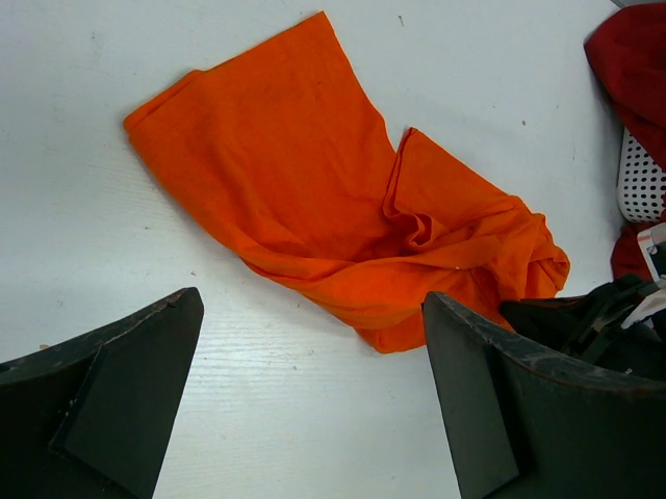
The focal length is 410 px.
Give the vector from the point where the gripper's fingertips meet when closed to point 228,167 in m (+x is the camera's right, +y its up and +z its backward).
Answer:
(-0.067, 0.080, -0.154)

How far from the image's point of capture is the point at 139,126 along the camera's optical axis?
0.284 meters

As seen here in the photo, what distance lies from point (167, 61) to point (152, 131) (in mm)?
55

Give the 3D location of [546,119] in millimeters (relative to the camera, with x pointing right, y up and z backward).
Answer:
(281, 171, -514)

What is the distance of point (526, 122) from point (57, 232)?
0.501 m

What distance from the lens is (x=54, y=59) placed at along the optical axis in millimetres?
264

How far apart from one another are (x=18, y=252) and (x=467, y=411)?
0.284 metres

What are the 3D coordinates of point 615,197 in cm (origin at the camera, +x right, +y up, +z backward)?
(43.4, 8.4, -60.3)

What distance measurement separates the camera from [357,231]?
0.380 metres

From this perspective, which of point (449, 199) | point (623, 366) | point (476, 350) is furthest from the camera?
point (449, 199)

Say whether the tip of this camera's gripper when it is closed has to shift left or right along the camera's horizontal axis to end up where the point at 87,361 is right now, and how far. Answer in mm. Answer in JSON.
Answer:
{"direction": "left", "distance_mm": 43}

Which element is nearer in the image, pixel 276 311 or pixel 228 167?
pixel 228 167

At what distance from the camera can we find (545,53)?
1.663ft

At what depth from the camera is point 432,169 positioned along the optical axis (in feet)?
1.375

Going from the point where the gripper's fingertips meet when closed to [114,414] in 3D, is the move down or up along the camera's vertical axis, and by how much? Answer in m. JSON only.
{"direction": "down", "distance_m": 0.020}

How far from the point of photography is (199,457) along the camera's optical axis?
0.322m

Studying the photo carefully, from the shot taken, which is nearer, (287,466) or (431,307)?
(431,307)

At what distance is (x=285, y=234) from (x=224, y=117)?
10.0 cm

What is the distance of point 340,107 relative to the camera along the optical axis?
1.197 feet

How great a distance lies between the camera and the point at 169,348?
12.2 cm

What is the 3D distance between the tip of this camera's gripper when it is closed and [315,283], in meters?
0.160

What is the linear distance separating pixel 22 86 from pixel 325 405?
0.335m

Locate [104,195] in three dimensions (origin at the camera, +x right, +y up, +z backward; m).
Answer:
(-0.153, 0.040, -0.282)

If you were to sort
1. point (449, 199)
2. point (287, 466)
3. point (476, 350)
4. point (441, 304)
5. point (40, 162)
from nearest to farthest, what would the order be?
1. point (476, 350)
2. point (441, 304)
3. point (40, 162)
4. point (287, 466)
5. point (449, 199)

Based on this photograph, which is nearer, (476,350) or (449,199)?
(476,350)

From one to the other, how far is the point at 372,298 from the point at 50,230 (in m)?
0.234

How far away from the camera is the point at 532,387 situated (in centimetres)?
7.1
